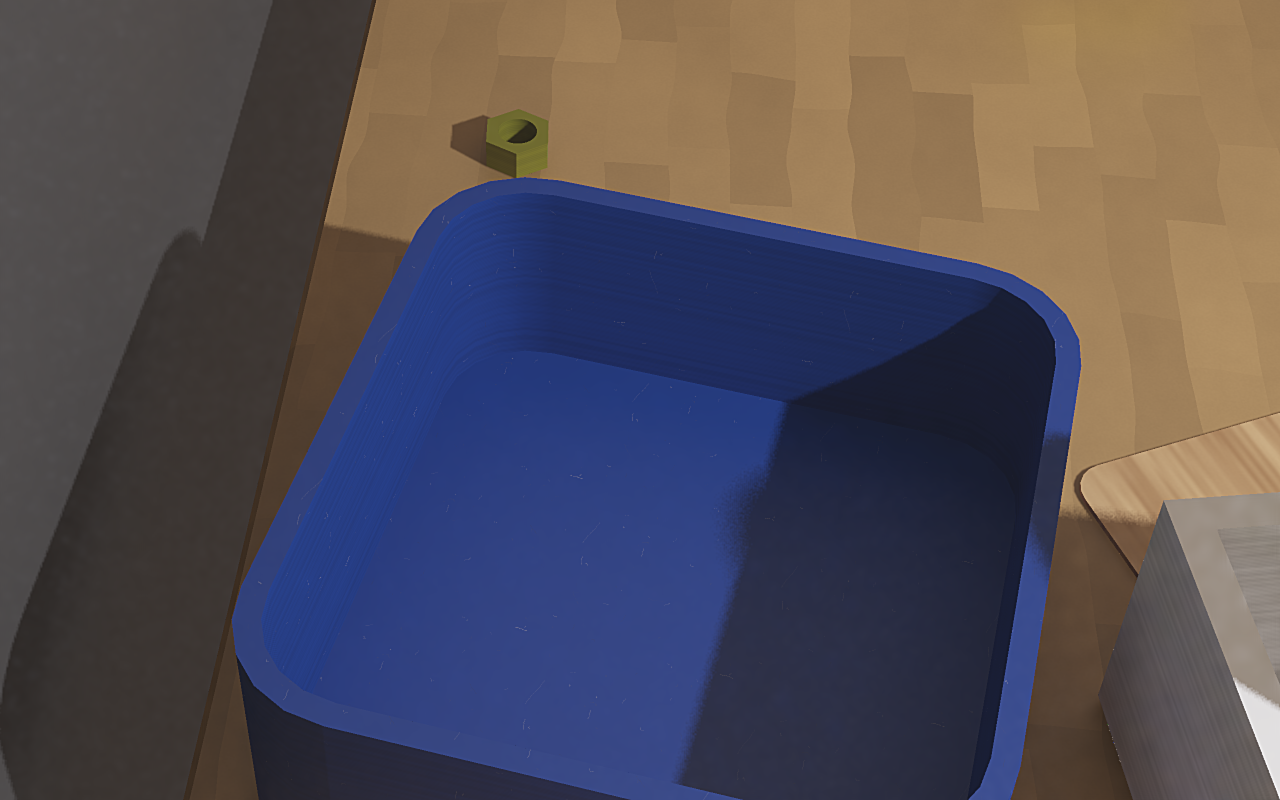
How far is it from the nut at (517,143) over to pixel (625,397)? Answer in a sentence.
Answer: Going straight from the nut at (517,143) to pixel (625,397) covers 119 mm.
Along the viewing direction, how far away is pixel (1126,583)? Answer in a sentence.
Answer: The distance from the camera to pixel (1126,583) comes out to 564 mm.
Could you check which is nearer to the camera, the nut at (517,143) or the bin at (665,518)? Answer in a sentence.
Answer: Of the nut at (517,143) and the bin at (665,518), the camera is closer to the bin.
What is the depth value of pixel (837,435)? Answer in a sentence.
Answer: Measured from the camera, pixel (837,435) is 592 mm away.
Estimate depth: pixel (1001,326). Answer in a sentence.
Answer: In camera coordinates, pixel (1001,326) has a depth of 557 mm.
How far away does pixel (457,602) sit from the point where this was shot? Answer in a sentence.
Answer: The camera sees pixel (457,602) at a depth of 546 mm.
